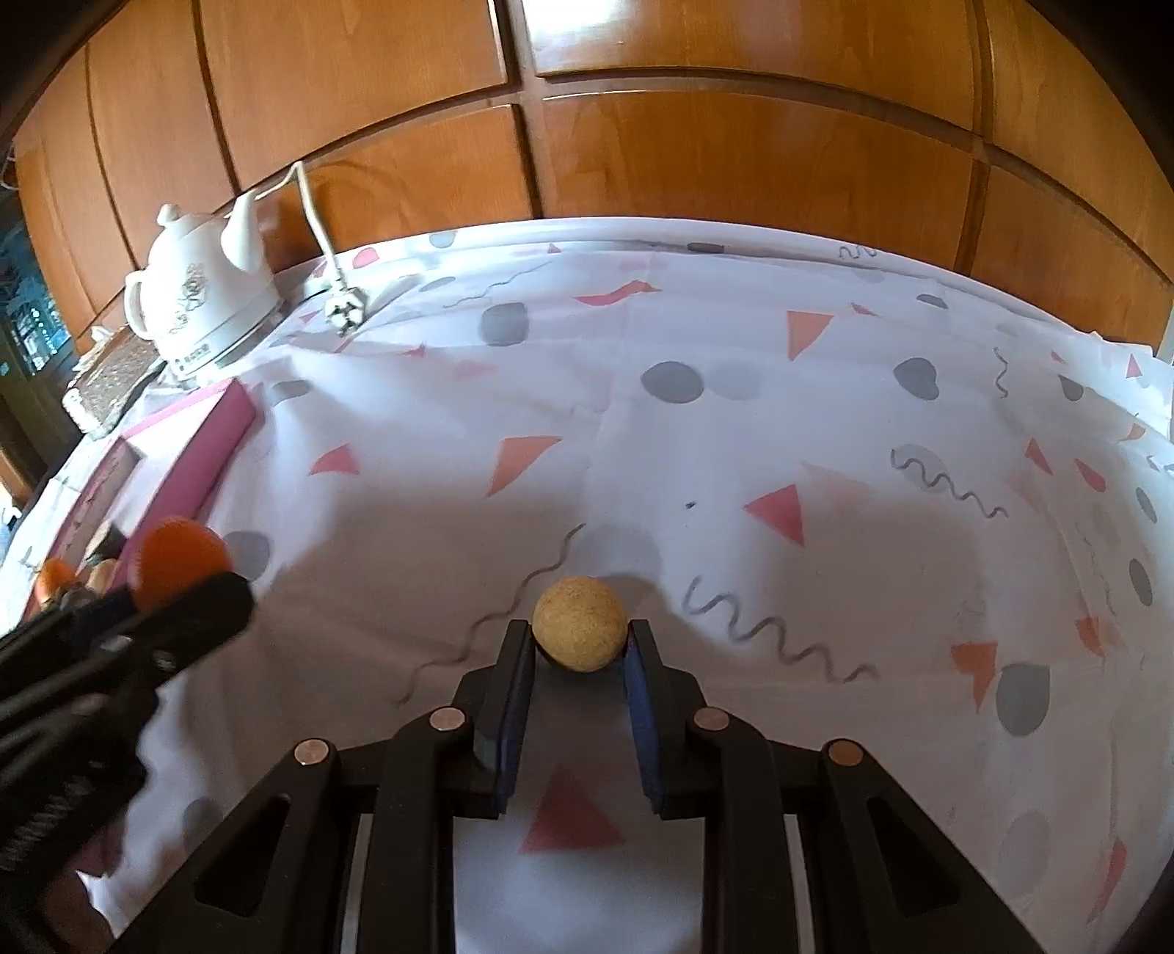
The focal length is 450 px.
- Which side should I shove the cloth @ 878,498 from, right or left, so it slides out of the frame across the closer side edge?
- left
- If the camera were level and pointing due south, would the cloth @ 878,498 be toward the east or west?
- west
